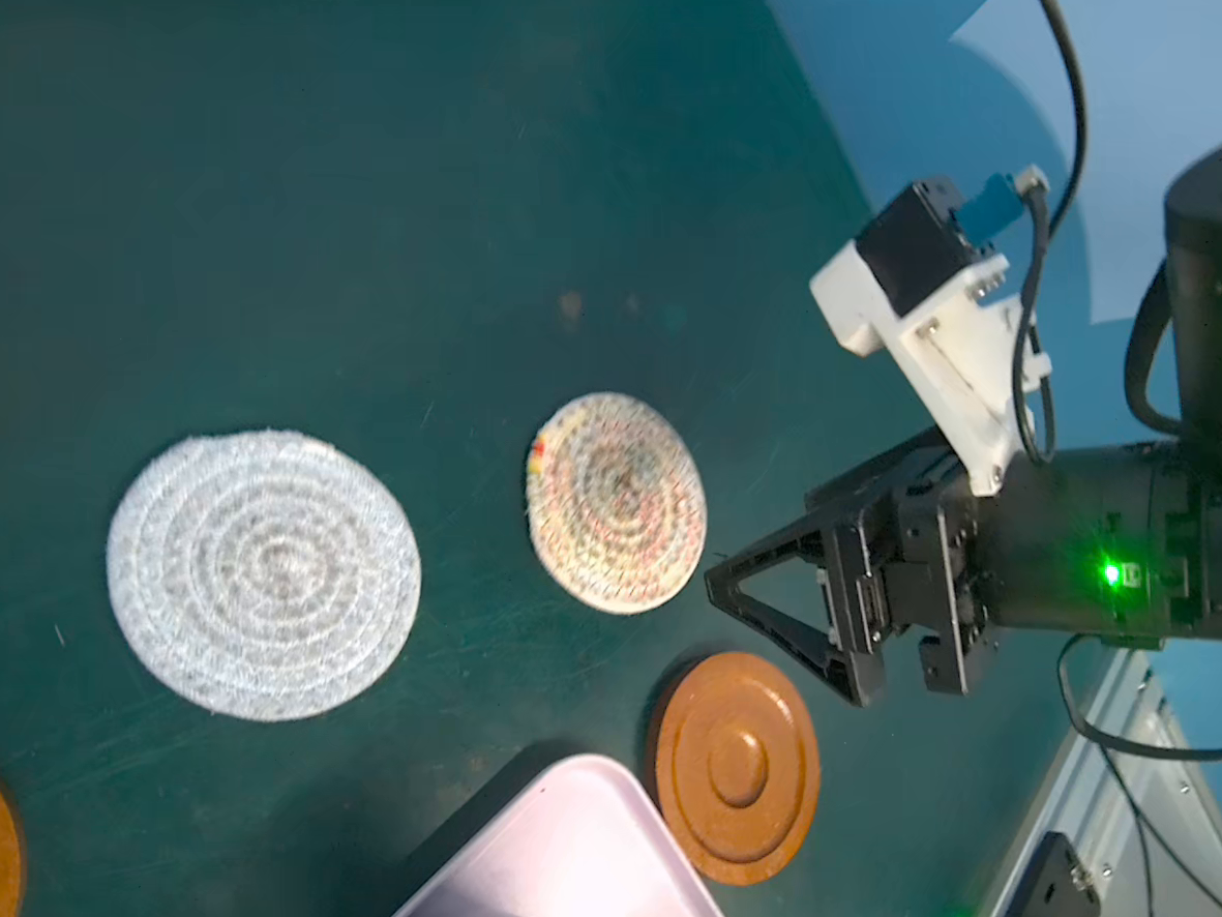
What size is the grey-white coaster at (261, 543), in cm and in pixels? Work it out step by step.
True size ≈ 10.3 cm
Opposite edges: (250, 433), (277, 719)
Apparent size = √((277 - 250)² + (719 - 433)²) = 287 px
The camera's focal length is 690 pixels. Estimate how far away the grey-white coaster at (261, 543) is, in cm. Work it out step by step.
Distance = focal length · true size / apparent size = 690 · 10.3 / 287 = 24.8 cm
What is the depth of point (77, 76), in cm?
26.5
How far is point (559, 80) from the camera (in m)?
0.386
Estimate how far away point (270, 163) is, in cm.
29.7
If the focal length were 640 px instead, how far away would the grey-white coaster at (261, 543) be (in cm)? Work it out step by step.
Distance = focal length · true size / apparent size = 640 · 10.3 / 287 = 23.0 cm
